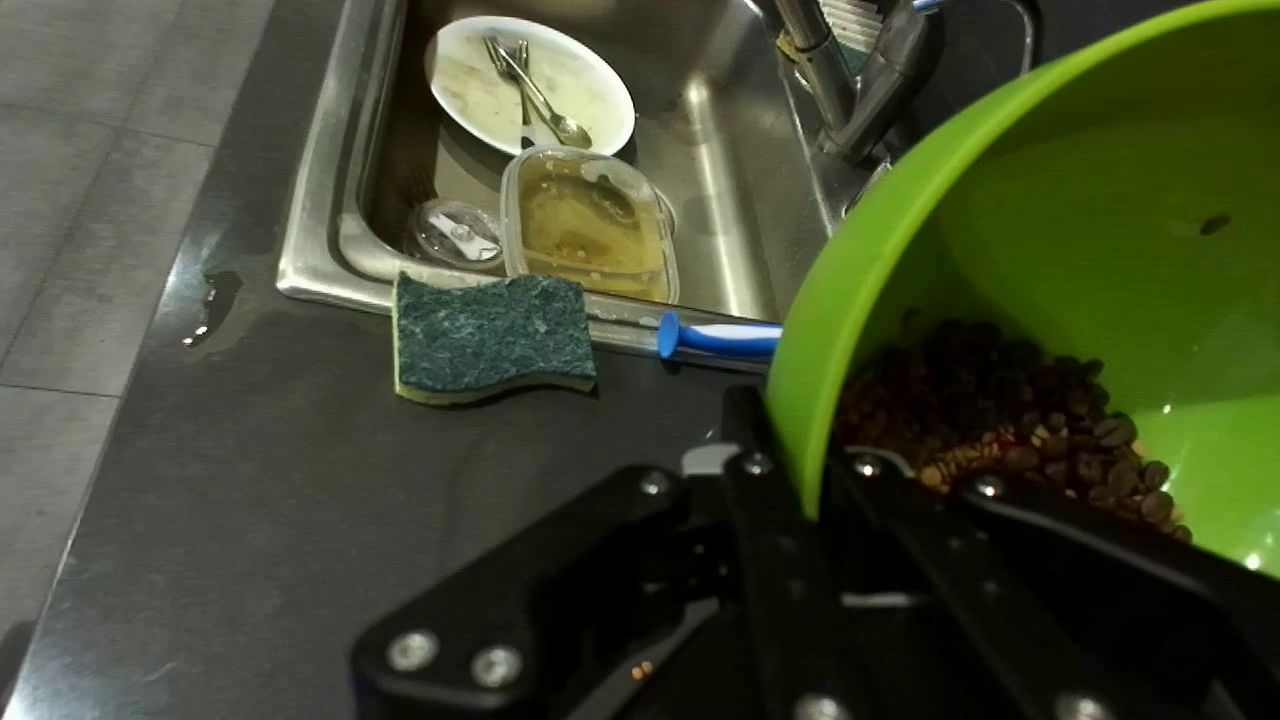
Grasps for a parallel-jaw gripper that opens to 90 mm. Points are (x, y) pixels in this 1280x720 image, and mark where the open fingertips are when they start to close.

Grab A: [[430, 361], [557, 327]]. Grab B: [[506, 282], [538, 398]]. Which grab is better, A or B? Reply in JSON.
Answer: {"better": "B", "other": "too_narrow"}

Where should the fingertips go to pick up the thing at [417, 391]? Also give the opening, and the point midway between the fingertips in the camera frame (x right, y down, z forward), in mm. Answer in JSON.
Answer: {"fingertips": [[376, 296], [487, 409]], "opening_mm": 90, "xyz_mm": [-114, -5, 399]}

